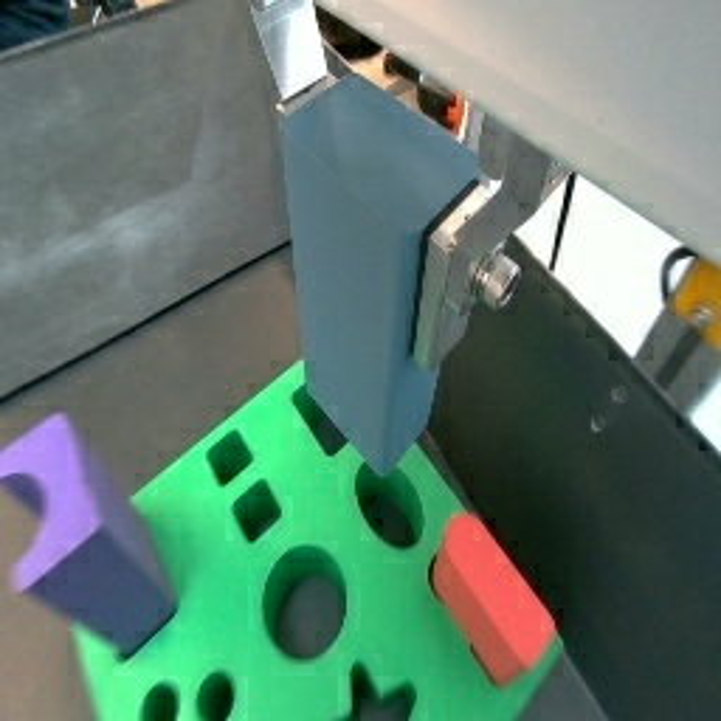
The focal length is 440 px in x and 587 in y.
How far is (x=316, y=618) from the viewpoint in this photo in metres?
0.310

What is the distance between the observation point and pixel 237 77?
1.524ft

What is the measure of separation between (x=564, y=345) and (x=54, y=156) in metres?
0.454

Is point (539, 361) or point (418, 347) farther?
point (539, 361)

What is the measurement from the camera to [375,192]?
111 millimetres

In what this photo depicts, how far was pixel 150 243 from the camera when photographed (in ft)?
1.440

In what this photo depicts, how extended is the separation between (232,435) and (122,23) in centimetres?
33.3

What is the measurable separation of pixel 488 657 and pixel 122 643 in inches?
8.19

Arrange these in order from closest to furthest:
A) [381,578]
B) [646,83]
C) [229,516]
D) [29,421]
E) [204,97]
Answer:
[646,83] → [381,578] → [229,516] → [29,421] → [204,97]

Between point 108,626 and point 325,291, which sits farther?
point 108,626

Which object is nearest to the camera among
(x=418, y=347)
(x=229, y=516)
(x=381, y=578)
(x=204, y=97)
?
(x=418, y=347)

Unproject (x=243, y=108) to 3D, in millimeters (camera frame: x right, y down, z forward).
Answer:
(-116, -202, 467)

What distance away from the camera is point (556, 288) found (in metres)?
0.260

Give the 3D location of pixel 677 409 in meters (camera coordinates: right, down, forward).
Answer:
(0.164, 0.019, 0.220)

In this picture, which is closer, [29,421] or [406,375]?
[406,375]

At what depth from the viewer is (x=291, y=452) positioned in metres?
0.318

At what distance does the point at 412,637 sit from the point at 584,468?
12.9cm

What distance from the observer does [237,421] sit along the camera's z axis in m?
0.331

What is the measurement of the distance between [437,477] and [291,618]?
0.419 feet

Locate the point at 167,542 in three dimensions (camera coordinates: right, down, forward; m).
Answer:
(-0.123, 0.091, 0.290)

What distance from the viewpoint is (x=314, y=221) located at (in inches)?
5.13

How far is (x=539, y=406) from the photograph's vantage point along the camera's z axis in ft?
0.933

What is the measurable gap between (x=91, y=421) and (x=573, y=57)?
43.0cm
